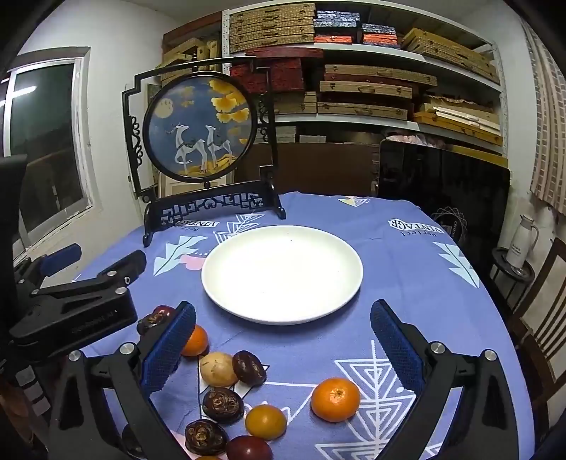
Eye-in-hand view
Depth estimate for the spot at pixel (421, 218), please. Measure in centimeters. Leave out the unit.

53.1

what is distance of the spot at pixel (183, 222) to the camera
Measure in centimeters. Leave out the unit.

59.0

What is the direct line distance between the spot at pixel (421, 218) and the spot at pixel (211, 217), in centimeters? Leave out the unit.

60.0

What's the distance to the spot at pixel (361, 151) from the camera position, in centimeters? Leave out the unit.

109.6

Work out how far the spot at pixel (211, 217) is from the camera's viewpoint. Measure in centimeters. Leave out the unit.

59.9

